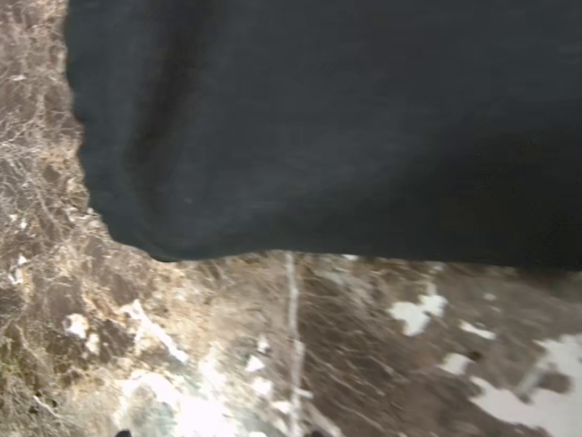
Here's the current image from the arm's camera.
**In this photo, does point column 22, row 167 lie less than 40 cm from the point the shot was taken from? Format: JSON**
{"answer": true}

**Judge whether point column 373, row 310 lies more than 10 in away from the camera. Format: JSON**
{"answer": false}

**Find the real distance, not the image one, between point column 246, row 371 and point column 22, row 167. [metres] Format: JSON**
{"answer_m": 0.187}

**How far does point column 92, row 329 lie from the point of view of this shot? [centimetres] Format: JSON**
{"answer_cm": 17.8}

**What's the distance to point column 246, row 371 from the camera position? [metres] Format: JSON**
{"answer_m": 0.170}

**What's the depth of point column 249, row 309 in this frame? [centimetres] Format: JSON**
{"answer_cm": 17.8}

